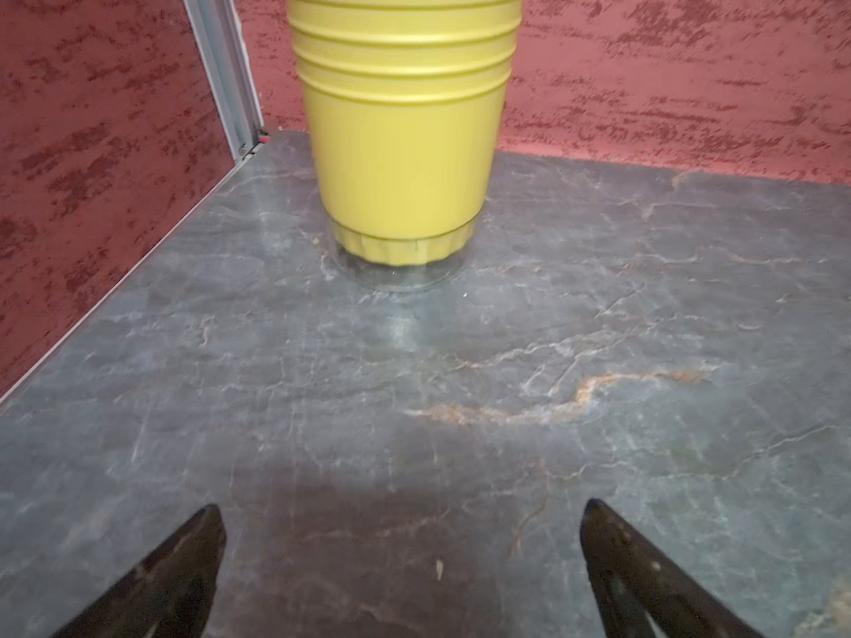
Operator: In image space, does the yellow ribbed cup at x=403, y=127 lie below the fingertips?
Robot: no
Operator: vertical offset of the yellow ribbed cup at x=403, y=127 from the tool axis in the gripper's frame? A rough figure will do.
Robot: up by 0.09 metres
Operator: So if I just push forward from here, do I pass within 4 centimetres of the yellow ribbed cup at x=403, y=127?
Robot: no
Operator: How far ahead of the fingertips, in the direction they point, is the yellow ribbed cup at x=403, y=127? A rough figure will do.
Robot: about 0.12 metres
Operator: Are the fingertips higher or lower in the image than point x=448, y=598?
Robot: higher
